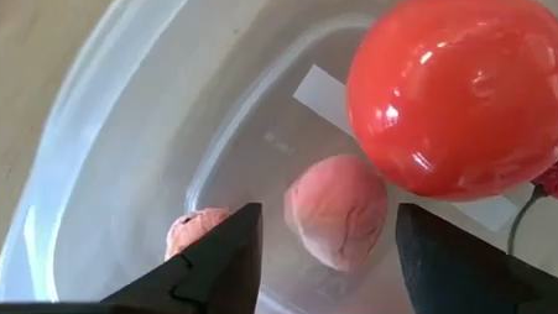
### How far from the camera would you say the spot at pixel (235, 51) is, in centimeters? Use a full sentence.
The z-distance from the camera to the spot at pixel (235, 51) is 13.1cm.

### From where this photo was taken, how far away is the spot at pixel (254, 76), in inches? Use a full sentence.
In this image, the depth of the spot at pixel (254, 76) is roughly 5.2in.

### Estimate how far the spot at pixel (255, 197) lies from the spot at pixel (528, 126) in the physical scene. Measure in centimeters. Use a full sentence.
A straight line from the spot at pixel (528, 126) to the spot at pixel (255, 197) would be 9.1cm long.

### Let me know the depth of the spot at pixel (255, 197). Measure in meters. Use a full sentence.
The spot at pixel (255, 197) has a depth from the camera of 0.146m.

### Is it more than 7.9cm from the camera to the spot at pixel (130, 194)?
Yes

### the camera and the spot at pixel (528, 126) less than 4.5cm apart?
No

